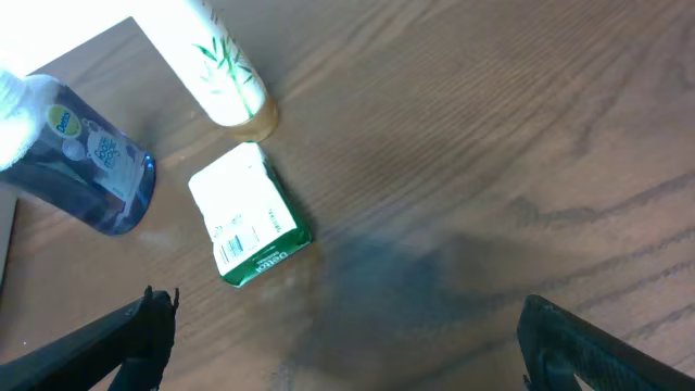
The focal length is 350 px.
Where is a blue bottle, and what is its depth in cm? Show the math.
Position in the image: (75, 163)
Edges: (42, 199), (89, 106)
Apparent size = sqrt((89 - 42)^2 + (199 - 106)^2) = 104 px
Physical size ≈ 7.1 cm
Distance from the camera = focal length * physical size / apparent size = 350 * 7.1 / 104 = 23.9 cm
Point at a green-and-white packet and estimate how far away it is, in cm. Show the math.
Position in the image: (249, 215)
Edges: (208, 234), (282, 189)
Apparent size = sqrt((282 - 208)^2 + (234 - 189)^2) = 87 px
Physical size ≈ 5.3 cm
Distance from the camera = focal length * physical size / apparent size = 350 * 5.3 / 87 = 21.3 cm
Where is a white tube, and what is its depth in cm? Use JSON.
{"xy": [212, 65], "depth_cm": 23.5}
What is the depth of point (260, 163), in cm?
23.6
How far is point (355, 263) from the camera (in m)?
0.21
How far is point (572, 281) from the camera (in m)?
0.17
